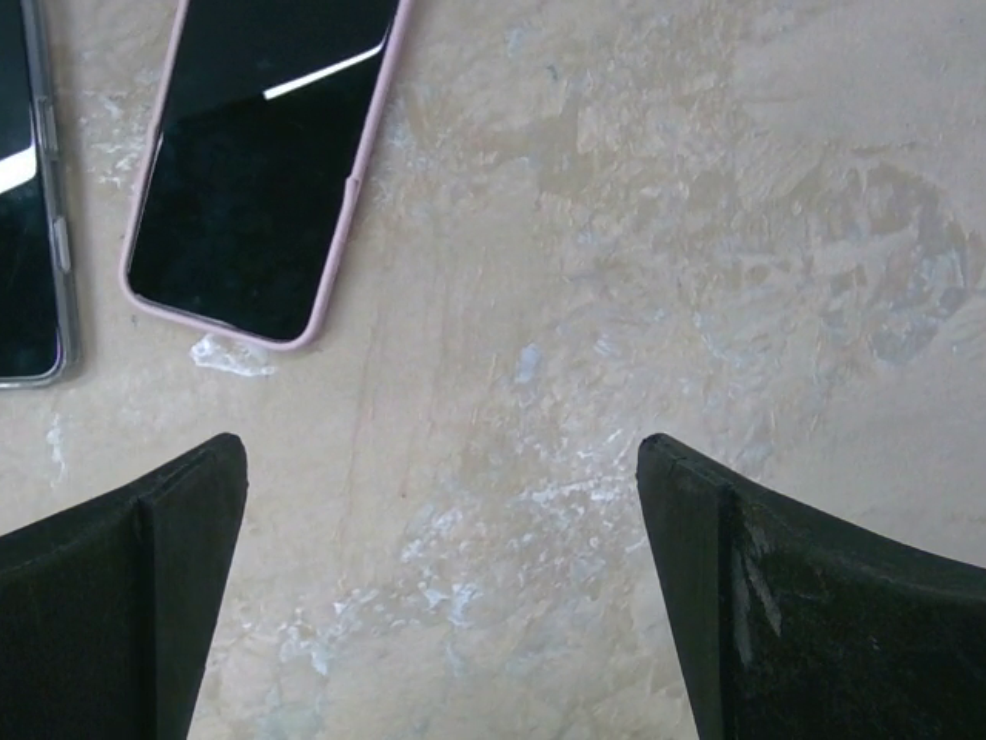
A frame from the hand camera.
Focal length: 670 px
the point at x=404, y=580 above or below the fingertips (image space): below
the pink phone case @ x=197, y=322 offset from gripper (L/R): left: 3.5 in
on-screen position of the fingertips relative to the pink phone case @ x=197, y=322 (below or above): below
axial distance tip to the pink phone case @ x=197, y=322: 3.4 in
